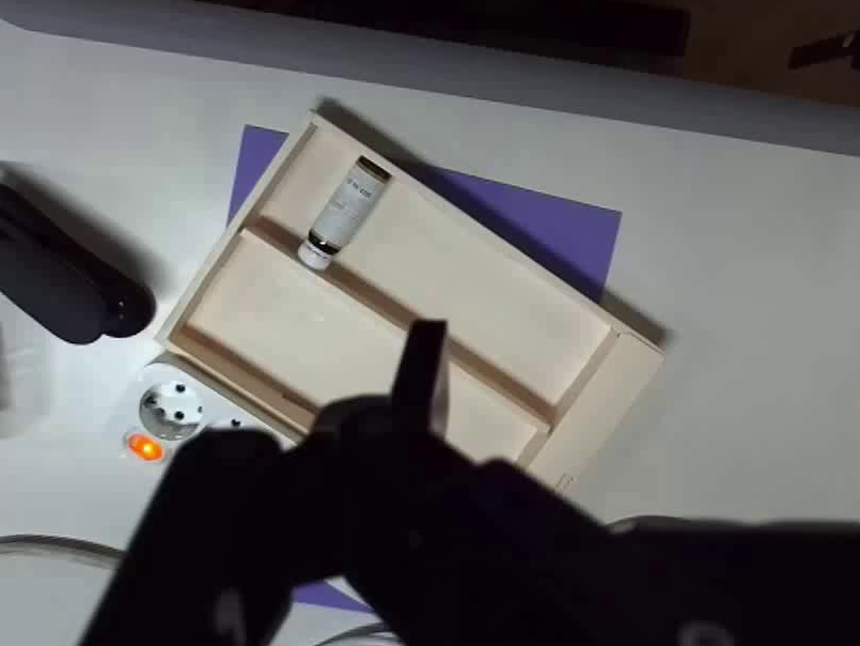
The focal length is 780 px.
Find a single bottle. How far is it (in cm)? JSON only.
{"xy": [352, 203], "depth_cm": 49.6}
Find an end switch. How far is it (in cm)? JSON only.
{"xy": [145, 447], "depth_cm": 49.9}
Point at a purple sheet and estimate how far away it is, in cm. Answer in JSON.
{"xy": [522, 224], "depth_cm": 52.9}
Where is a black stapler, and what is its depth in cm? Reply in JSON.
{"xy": [47, 265], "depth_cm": 46.4}
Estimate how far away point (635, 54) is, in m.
1.305
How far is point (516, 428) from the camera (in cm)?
54.8
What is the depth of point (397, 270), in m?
0.524
